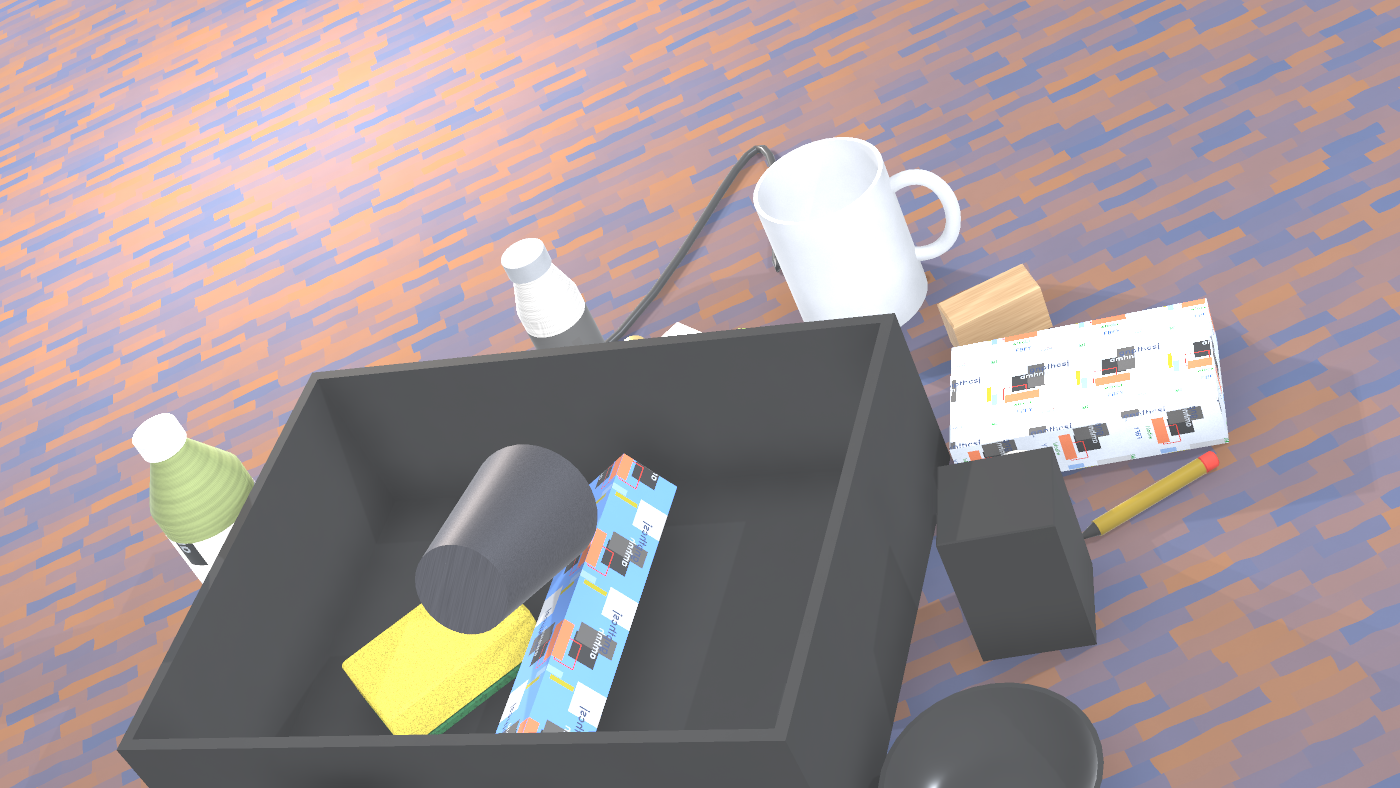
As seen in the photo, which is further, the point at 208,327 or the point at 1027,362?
the point at 208,327

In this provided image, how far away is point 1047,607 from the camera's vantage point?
3.609ft

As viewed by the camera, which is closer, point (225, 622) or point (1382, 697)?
point (1382, 697)

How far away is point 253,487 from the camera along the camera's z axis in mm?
1281

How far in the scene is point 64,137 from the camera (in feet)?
6.586

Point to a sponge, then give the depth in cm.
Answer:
[436,670], 122.6 cm

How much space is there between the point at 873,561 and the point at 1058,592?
0.100m

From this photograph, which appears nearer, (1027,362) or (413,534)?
(1027,362)

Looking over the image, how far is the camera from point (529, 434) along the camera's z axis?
1.330 m

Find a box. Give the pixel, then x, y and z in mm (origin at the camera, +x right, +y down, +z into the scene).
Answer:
[1092,389], at (229, -3, 1209)

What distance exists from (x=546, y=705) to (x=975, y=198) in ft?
1.654

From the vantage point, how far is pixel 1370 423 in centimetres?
116.3

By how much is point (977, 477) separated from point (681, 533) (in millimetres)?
252

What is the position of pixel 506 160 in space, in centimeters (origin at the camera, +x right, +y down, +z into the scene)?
(-15.8, -19.0, 169.1)

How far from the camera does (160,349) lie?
166.7 centimetres

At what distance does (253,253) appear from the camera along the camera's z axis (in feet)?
5.658

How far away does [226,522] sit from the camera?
4.232 ft

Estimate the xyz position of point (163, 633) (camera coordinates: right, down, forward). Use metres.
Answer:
(-0.363, 0.162, 1.403)

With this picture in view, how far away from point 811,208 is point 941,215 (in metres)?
0.102
